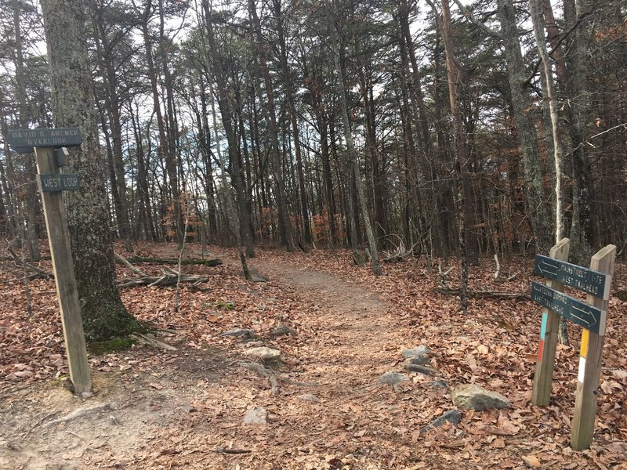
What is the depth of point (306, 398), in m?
4.691
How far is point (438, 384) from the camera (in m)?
4.725
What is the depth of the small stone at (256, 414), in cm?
412.5
